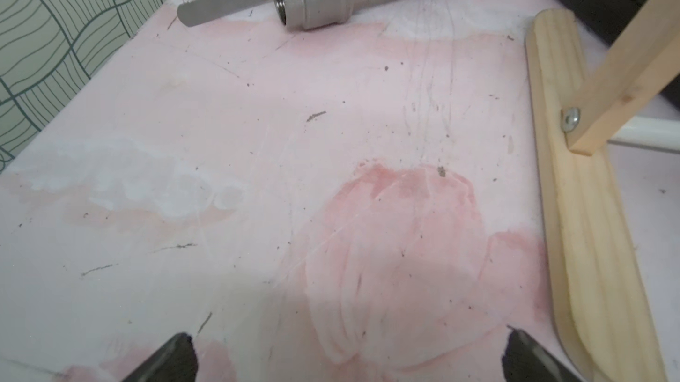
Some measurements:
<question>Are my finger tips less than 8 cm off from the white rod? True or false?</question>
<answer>false</answer>
